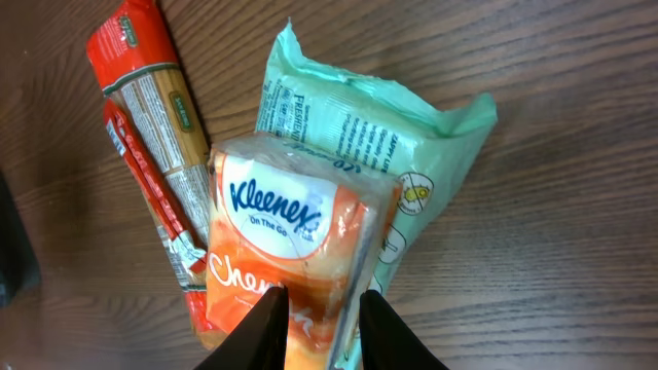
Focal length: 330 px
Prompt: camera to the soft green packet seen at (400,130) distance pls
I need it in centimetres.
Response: Approx. 9.4 cm

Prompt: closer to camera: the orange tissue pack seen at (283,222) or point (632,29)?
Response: The orange tissue pack seen at (283,222)

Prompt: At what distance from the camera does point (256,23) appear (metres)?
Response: Approx. 0.234 m

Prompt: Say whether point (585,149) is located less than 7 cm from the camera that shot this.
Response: No

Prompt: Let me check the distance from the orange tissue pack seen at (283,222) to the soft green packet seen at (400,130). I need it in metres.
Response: Approx. 0.041 m

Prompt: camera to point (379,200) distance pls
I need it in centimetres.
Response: Approx. 8.5 cm

